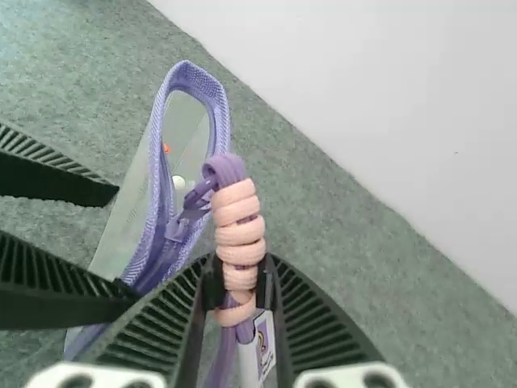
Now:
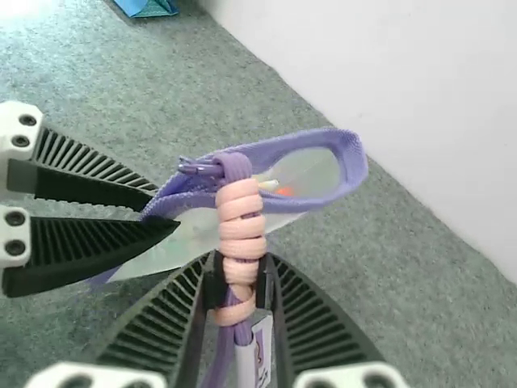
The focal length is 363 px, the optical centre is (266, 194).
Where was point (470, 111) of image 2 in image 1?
[382, 82]
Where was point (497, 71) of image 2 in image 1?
[403, 43]
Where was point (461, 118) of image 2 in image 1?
[374, 88]
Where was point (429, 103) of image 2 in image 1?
[346, 75]
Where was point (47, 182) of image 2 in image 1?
moved
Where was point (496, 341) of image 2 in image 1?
[408, 287]
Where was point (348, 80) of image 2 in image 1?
[271, 52]
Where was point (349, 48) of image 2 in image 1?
[270, 19]
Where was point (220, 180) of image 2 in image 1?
moved
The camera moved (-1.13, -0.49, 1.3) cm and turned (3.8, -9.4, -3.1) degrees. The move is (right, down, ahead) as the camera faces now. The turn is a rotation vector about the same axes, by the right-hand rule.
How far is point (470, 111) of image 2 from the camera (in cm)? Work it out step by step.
Match in image 1: (382, 82)
Lens distortion: small
Corrected for the turn = (382, 82) rotated by (-3.8, 9.4, 3.1) degrees = (455, 109)
Shift in x = 455 - 470 = -15 px
Pixels from centre = 455 - 266 = 189 px
Depth = (focal length · move right - pixels from centre · move ahead) / shift = (363 · (-1.13) - 189 · 1.3) / (-15) = (-410.19 - 245.7) / (-15) = -655.89 / (-15) = 43.7 cm
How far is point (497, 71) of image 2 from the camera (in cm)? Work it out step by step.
Match in image 1: (403, 43)
Lens distortion: small
Corrected for the turn = (403, 43) rotated by (-3.8, 9.4, 3.1) degrees = (480, 69)
Shift in x = 480 - 497 = -17 px
Pixels from centre = 480 - 266 = 214 px
Depth = (focal length · move right - pixels from centre · move ahead) / shift = (363 · (-1.13) - 214 · 1.3) / (-17) = (-410.19 - 278.2) / (-17) = -688.39 / (-17) = 40.5 cm
